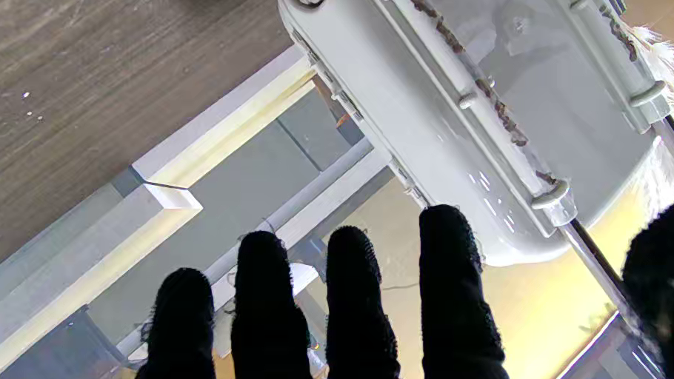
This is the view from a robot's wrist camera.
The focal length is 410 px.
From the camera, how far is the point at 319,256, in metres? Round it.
0.49
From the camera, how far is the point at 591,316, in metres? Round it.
0.54
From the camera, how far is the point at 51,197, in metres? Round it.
0.42
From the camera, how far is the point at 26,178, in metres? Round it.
0.35
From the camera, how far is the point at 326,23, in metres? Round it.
0.25
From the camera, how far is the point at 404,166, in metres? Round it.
0.29
